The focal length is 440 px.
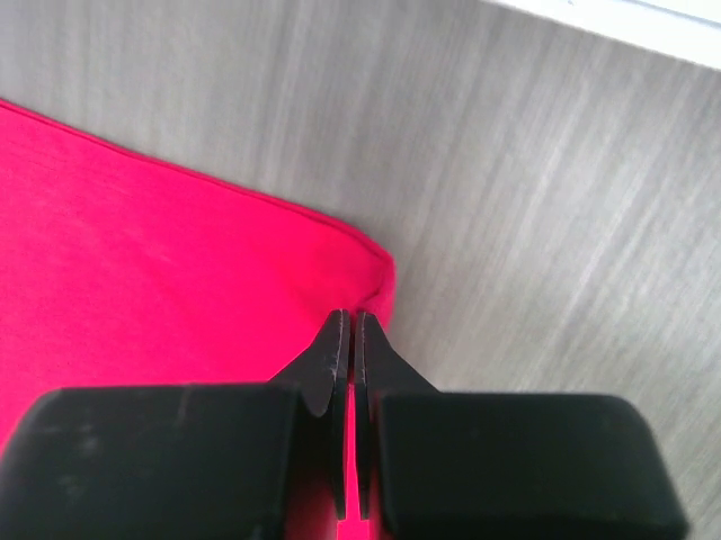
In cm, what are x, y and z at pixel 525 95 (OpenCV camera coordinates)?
(5.9, -6.3, 15.9)

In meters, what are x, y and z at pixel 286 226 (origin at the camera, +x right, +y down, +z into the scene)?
(-0.033, -0.019, 0.194)

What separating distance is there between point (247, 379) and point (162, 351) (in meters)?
0.05

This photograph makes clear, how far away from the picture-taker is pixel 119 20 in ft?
0.60

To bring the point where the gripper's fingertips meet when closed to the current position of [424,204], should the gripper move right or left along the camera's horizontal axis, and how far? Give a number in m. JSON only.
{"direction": "right", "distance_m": 0.028}

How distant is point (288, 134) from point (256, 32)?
0.133 ft

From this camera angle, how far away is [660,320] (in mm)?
173

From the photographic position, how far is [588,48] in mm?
150

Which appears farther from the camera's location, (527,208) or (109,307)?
(109,307)

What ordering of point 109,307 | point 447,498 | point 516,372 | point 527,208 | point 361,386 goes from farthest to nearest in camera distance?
1. point 109,307
2. point 516,372
3. point 527,208
4. point 361,386
5. point 447,498

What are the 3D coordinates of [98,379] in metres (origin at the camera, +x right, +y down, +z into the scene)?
(-0.153, 0.064, 0.253)

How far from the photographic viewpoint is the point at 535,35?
0.15m

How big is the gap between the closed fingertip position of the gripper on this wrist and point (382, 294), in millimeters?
46

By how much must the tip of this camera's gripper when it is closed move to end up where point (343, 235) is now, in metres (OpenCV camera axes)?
(-0.005, -0.032, 0.041)

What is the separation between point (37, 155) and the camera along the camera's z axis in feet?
0.70

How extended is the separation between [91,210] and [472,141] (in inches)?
7.27

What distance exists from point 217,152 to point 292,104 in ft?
0.13

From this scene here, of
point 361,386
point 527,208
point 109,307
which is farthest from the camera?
point 109,307

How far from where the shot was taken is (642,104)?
15.1 centimetres

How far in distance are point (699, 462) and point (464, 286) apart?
12.9cm

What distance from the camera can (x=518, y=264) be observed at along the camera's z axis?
0.590 ft

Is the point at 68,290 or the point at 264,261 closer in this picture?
the point at 264,261

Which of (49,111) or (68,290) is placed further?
(68,290)

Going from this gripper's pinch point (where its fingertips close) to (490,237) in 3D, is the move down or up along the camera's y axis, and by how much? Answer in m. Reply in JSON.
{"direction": "up", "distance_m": 0.031}

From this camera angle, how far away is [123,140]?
0.665ft

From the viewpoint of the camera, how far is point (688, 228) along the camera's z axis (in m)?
0.16

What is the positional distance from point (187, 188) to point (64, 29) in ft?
0.28
